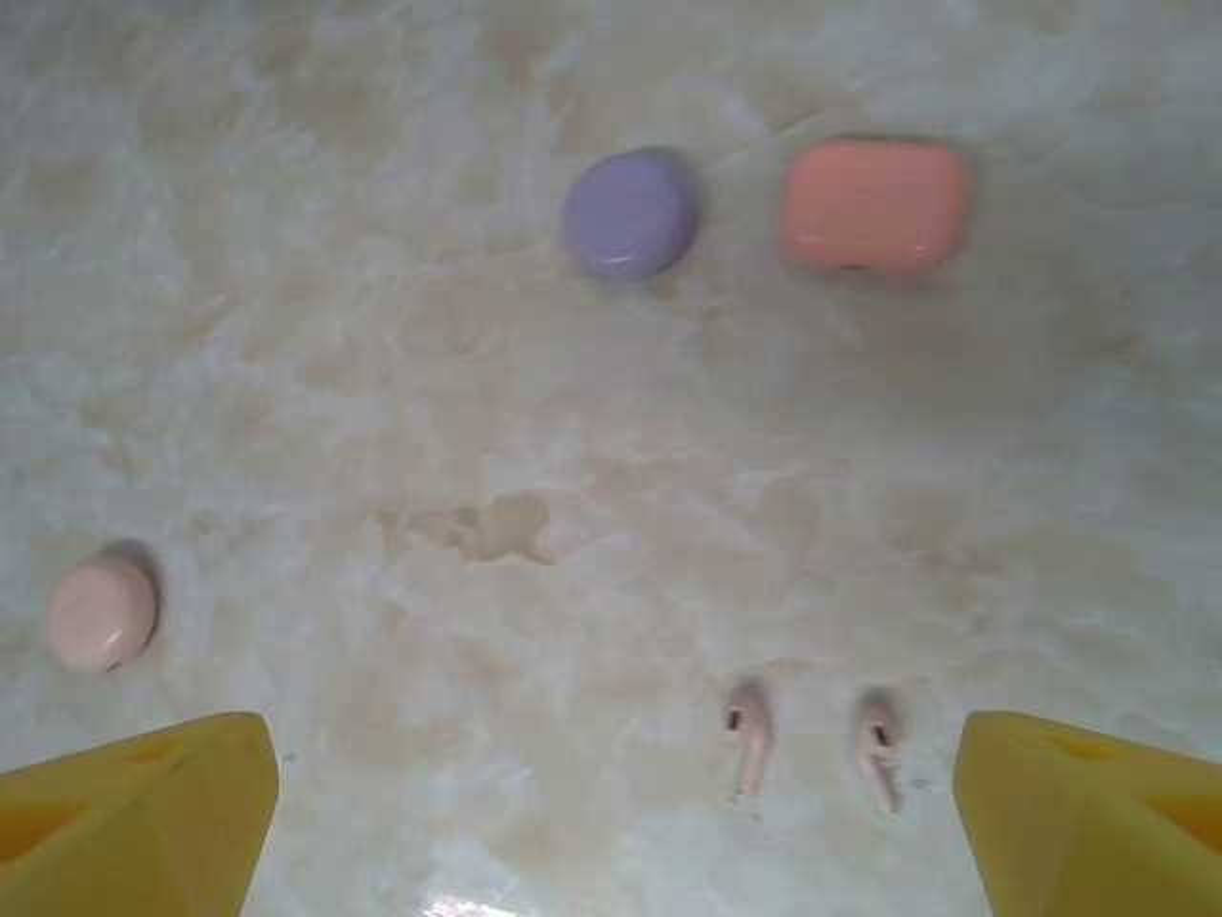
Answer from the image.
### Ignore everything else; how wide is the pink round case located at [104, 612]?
about 5 centimetres

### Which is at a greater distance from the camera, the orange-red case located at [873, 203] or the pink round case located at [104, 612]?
the pink round case

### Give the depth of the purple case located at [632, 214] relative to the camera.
about 28 centimetres

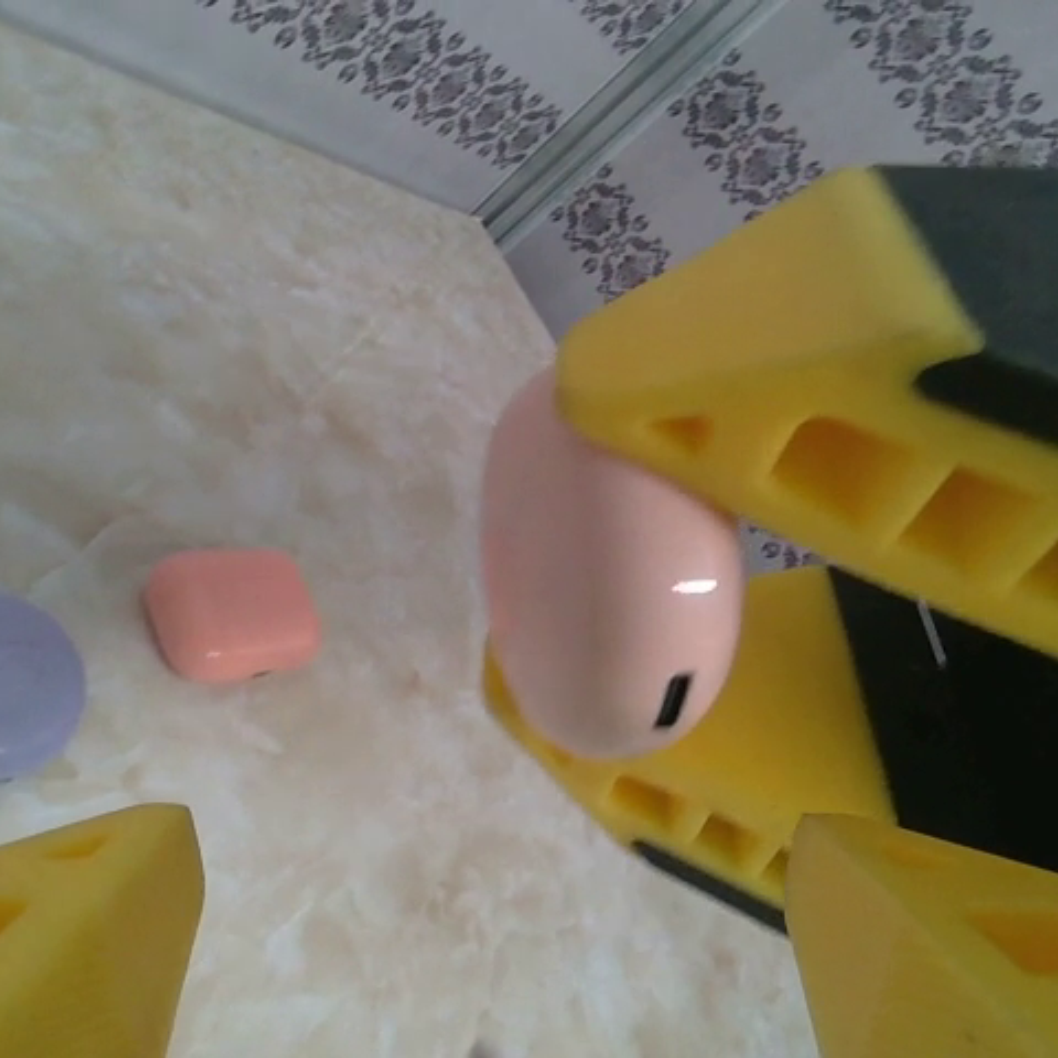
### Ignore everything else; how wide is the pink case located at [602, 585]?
about 4 centimetres

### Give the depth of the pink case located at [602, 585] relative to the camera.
about 9 centimetres

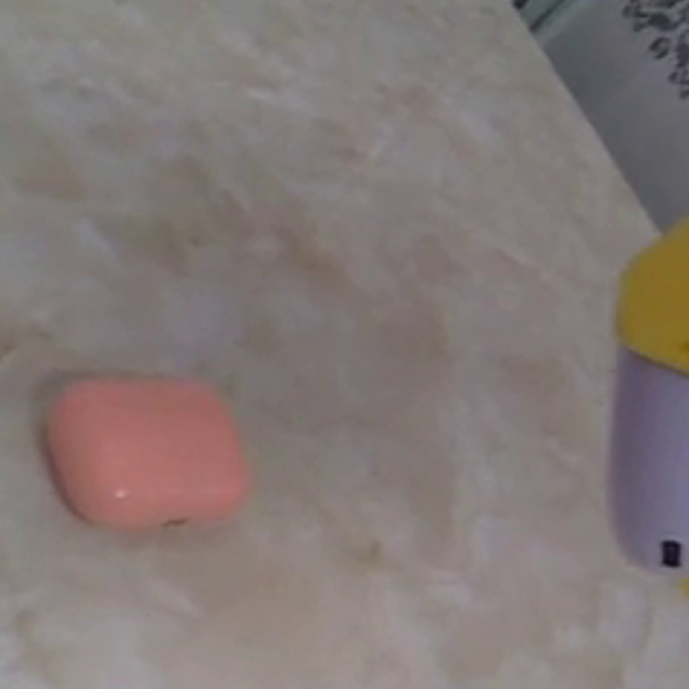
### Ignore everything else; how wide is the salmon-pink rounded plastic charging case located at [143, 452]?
about 6 centimetres

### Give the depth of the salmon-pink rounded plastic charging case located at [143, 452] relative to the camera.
about 32 centimetres

